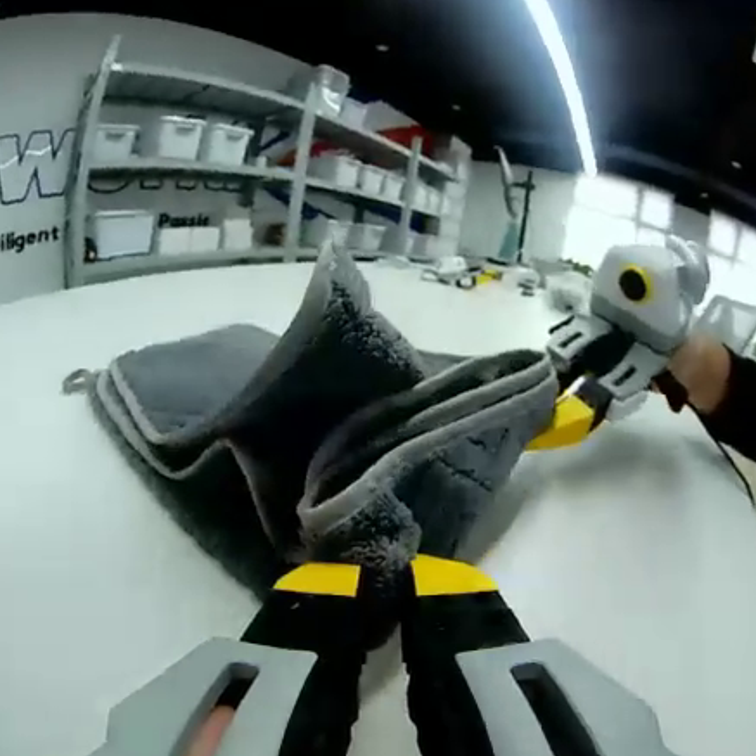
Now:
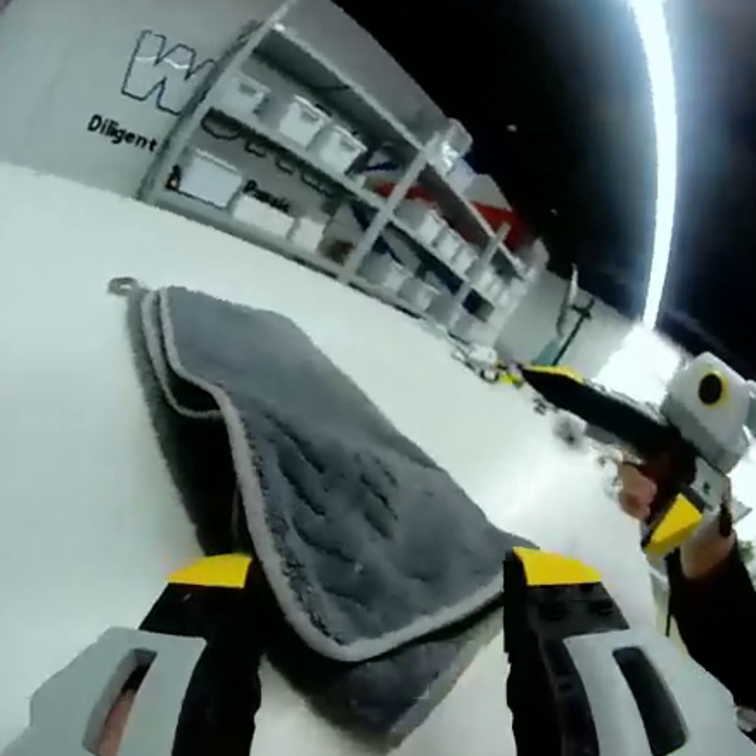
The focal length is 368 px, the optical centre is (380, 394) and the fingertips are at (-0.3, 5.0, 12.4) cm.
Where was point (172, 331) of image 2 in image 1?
[136, 401]
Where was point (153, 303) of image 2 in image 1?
[108, 384]
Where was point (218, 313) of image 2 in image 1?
[176, 358]
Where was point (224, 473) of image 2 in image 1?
[247, 510]
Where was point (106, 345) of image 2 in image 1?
[81, 446]
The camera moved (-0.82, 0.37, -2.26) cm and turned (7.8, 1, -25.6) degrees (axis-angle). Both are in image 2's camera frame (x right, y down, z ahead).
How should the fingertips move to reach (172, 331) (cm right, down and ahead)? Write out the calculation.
In image 1: (136, 401)
Lens distortion: too large to triangulate
Depth ~ 21.5 cm
Right of the camera ~ -13.9 cm
Down from the camera ~ -4.2 cm
From the fingertips = (right, down, depth) - fingertips = (-13.9, -4.2, 21.5) - (-0.3, 5.0, 12.4) = (-13.6, -9.2, 9.1) cm
Is that point where the fingertips would close? no
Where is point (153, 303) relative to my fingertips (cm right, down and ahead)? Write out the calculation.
In image 1: (108, 384)
Lens distortion: too large to triangulate
Depth ~ 23.7 cm
Right of the camera ~ -17.4 cm
Down from the camera ~ -7.0 cm
From the fingertips = (right, down, depth) - fingertips = (-17.4, -7.0, 23.7) - (-0.3, 5.0, 12.4) = (-17.1, -12.0, 11.3) cm
Is that point where the fingertips would close? no
